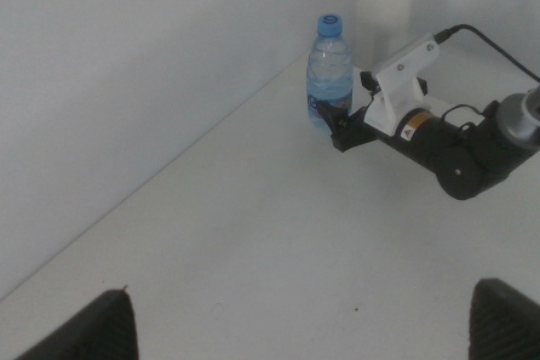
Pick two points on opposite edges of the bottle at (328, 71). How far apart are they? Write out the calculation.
True size: about 6.3 cm
Edges: (306, 71), (352, 71)
Apparent size = 352 - 306 = 46 px
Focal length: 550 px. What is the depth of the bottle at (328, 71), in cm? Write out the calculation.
Distance = focal length * true size / apparent size = 550 * 6.3 / 46 = 75.3 cm
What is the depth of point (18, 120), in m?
0.583
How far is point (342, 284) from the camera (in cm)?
63.5
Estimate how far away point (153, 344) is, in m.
0.618
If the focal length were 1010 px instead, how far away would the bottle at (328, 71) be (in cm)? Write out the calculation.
Distance = focal length * true size / apparent size = 1010 * 6.3 / 46 = 138.3 cm
